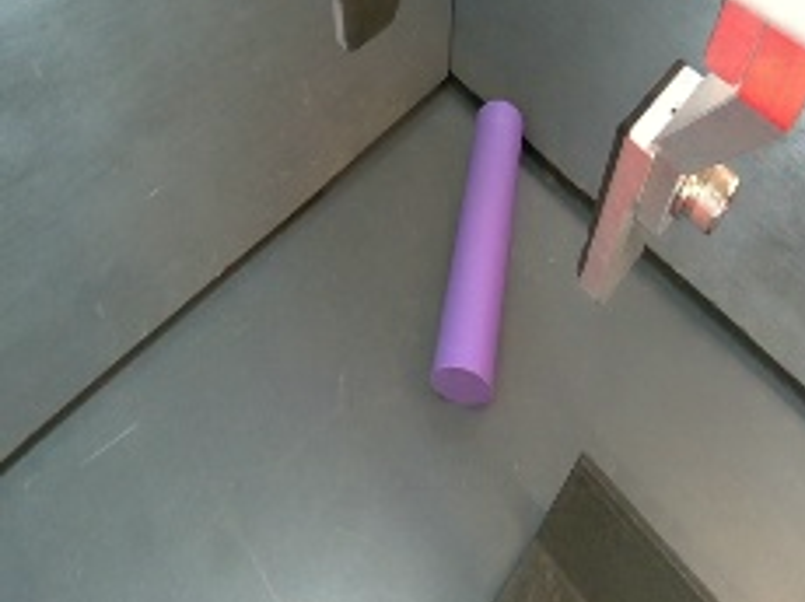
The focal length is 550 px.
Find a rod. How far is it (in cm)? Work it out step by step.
Location: (481, 250)
Edge pixels: (456, 250), (508, 256)
Apparent size = sqrt((508 - 456)**2 + (256 - 250)**2) = 52 px
Physical size ~ 3.0 cm
Depth = focal length * physical size / apparent size = 550 * 3.0 / 52 = 31.7 cm
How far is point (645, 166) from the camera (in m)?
0.109
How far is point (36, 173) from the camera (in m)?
0.280
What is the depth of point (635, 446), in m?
0.290
